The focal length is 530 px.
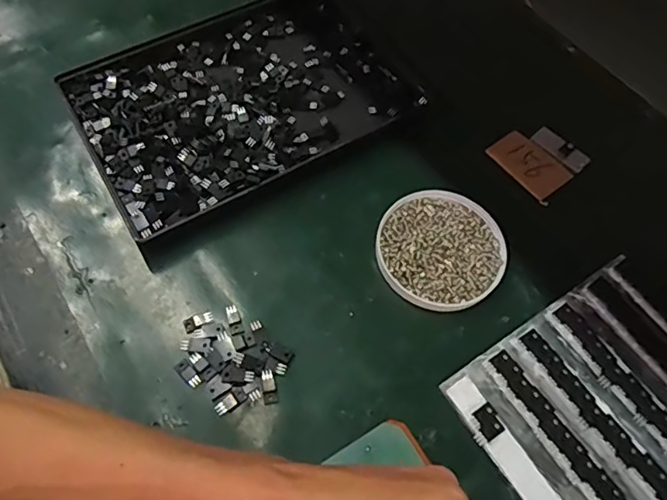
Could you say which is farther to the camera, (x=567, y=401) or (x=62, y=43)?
(x=62, y=43)

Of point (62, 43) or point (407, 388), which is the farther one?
point (62, 43)

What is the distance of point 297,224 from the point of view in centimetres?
43.0

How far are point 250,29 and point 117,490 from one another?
1.396 feet

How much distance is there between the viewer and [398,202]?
0.44 m

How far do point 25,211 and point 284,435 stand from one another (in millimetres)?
275

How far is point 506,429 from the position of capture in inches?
14.57

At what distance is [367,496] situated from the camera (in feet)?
0.84

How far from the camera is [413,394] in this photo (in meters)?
0.38

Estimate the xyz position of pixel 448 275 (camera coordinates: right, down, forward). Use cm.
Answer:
(8.8, 1.9, 41.6)

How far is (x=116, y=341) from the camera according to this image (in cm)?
38.0

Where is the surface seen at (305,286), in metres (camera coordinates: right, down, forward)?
(-0.022, 0.028, 0.412)

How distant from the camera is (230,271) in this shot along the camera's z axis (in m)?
0.41

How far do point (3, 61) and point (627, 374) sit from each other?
1.971 ft

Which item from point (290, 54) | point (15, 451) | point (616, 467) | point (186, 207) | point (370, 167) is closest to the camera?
point (15, 451)

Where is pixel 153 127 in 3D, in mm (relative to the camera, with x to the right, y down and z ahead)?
(-153, -104, 439)

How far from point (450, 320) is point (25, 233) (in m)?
0.34

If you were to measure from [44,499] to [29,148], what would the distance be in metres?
0.31

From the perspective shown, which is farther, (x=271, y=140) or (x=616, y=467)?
(x=271, y=140)

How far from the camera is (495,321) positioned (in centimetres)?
41.0

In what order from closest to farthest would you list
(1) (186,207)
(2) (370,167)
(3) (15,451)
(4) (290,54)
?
(3) (15,451) < (1) (186,207) < (2) (370,167) < (4) (290,54)

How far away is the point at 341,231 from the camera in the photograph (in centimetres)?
43.4

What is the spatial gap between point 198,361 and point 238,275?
0.07 metres
